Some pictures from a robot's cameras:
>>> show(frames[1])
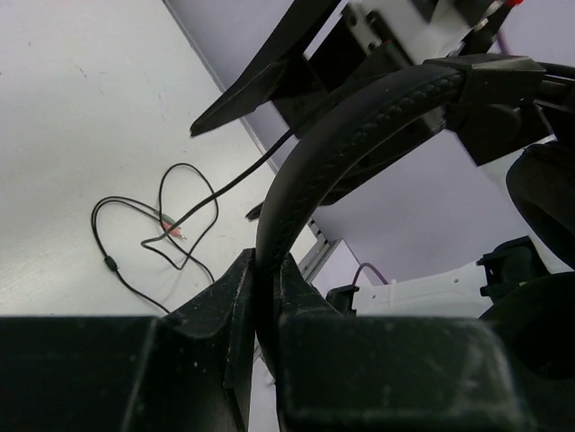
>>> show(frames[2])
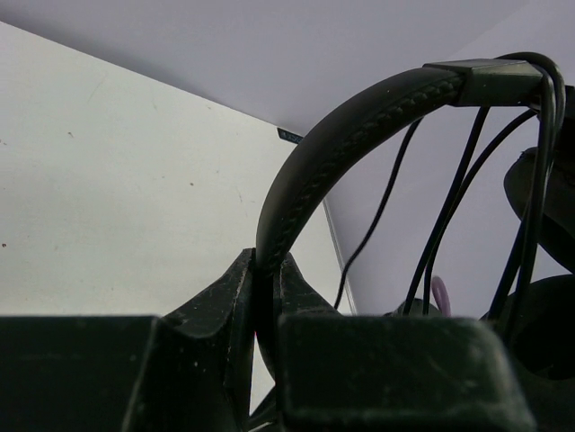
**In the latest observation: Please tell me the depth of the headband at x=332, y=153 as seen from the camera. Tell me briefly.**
I'd say 0.101 m.

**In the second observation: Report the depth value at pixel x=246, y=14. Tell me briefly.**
That's 0.599 m.

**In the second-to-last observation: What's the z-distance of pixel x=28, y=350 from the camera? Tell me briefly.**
I'd say 0.033 m.

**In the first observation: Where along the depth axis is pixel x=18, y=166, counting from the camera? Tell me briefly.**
The camera is 0.418 m from pixel x=18, y=166.

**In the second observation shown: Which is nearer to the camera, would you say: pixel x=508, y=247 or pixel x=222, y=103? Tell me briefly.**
Pixel x=508, y=247 is closest.

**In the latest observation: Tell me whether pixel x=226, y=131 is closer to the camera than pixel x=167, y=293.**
no

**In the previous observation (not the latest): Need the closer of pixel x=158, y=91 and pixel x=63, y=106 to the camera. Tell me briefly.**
The nearer one is pixel x=63, y=106.

